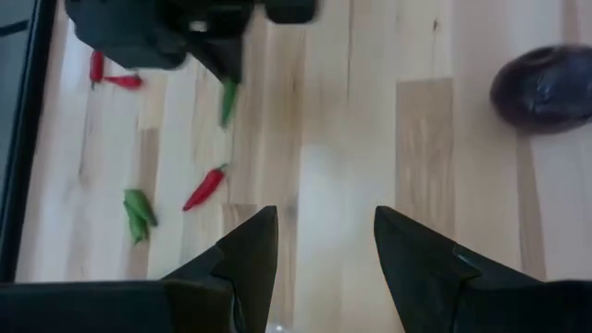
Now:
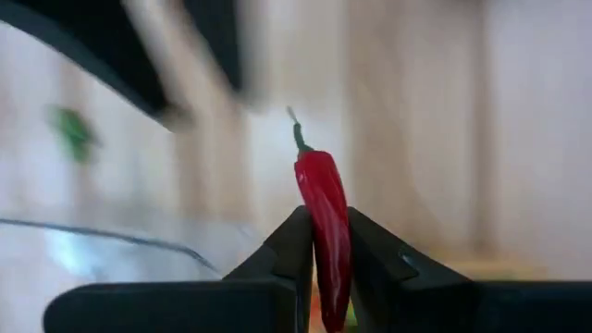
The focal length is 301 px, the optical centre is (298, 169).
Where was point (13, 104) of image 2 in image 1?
[92, 178]
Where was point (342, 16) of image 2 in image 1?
[395, 141]
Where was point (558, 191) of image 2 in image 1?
out of view
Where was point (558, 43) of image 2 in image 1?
out of view
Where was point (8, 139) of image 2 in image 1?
[80, 208]
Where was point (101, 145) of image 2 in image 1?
[156, 225]
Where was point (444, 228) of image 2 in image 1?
out of view
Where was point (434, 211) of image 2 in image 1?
out of view
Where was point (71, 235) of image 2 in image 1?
hidden
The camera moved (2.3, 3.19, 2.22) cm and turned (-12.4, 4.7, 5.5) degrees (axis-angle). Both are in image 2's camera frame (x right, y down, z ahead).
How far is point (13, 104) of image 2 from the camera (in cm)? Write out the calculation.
In image 1: (92, 178)
Lens distortion: small
With the camera's turn undone = (92, 178) rotated by (12.4, -4.7, -5.5) degrees = (50, 133)
Parallax in x = 50 - 13 = 37 px
Pixels from centre = 50 - 298 = -248 px
Depth = (focal length · move right - pixels from centre · move ahead) / parallax = (301 · 2.3 - (-248) · 2.22) / 37 = (692.3 - (-550.56)) / 37 = 1242.86 / 37 = 33.6 cm
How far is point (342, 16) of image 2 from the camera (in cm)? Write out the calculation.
In image 1: (395, 141)
Lens distortion: small
With the camera's turn undone = (395, 141) rotated by (12.4, -4.7, -5.5) degrees = (366, 66)
Parallax in y = 66 - 16 = 50 px
Pixels from centre = 66 - 169 = -103 px
Depth = (focal length · move down - pixels from centre · move ahead) / parallax = (301 · 3.19 - (-103) · 2.22) / 50 = (960.19 - (-228.66)) / 50 = 1188.85 / 50 = 23.8 cm
